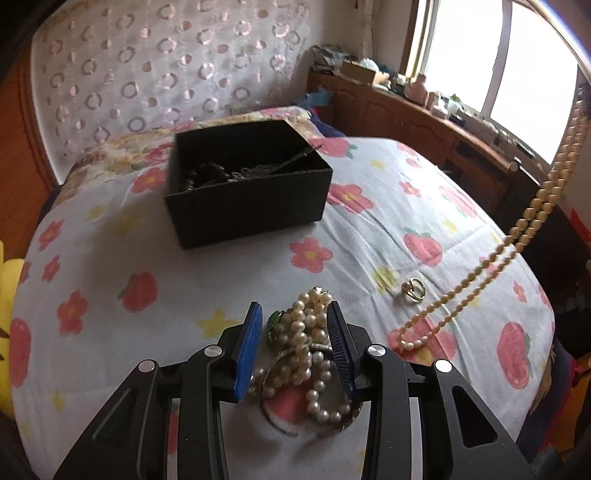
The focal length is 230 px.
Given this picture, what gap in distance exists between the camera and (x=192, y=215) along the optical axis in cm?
14.8

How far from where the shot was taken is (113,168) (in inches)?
26.95

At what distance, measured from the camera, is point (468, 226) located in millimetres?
245

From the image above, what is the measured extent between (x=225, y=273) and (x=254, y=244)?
0.036 m

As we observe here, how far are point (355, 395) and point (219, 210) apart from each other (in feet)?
0.464

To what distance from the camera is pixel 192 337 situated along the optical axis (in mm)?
130

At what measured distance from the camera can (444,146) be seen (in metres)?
0.984

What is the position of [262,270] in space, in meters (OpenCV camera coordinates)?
(-0.024, 0.014, 0.170)

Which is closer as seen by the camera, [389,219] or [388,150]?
[389,219]

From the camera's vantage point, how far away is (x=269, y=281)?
16.4 cm

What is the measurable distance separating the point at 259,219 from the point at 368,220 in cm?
11.0

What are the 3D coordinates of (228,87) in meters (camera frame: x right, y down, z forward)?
(-0.555, -1.369, 1.477)

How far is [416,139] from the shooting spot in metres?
1.131

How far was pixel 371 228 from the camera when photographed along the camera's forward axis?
213 mm

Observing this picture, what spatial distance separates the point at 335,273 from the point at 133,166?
0.946 m

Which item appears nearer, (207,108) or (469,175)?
(469,175)

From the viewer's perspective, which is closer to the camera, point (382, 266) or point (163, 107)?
point (382, 266)

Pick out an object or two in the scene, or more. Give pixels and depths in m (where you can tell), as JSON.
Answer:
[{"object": "small gold ring", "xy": [414, 290]}, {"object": "black jewelry box", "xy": [248, 184], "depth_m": 0.148}, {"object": "bangle", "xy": [321, 346]}, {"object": "bedspread", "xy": [492, 292]}]
